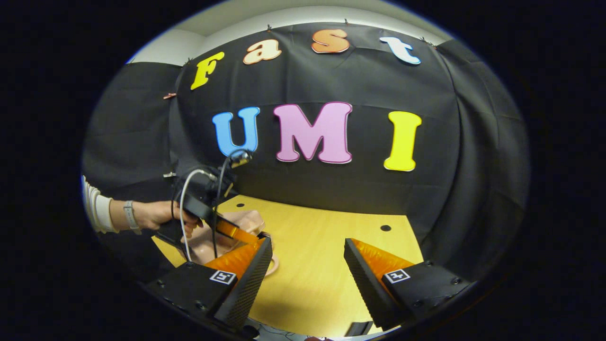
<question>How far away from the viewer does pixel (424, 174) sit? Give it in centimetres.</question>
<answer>57.5</answer>
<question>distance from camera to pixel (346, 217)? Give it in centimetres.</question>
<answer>74.5</answer>
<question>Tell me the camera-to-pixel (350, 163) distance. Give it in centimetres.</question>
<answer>66.9</answer>
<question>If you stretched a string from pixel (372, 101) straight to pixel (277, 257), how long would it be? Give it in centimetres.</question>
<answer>82.6</answer>
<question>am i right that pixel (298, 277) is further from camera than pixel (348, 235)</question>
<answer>Nope.</answer>
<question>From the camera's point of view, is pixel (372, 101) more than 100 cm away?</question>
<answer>Nope.</answer>
